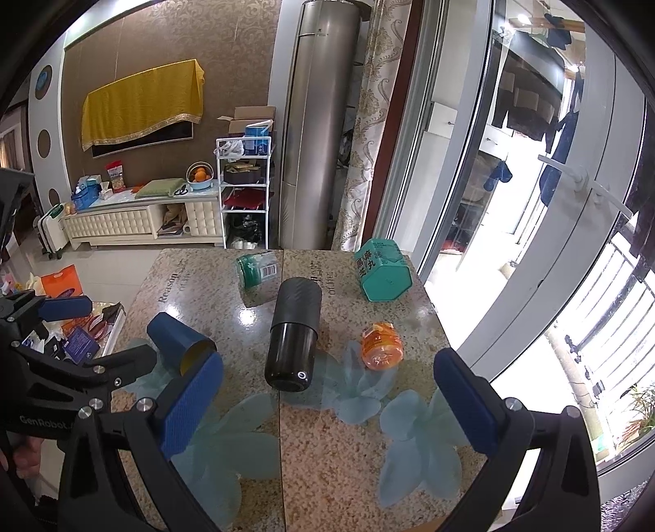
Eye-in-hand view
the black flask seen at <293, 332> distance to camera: 34.7 cm
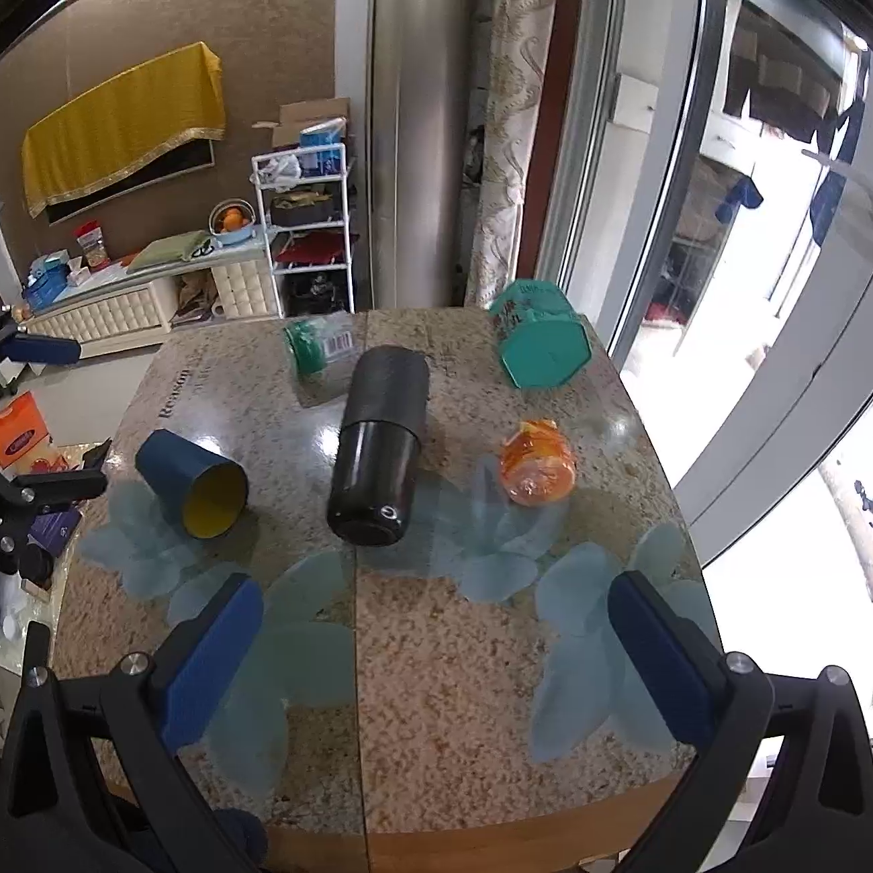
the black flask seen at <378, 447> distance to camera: 32.3 cm
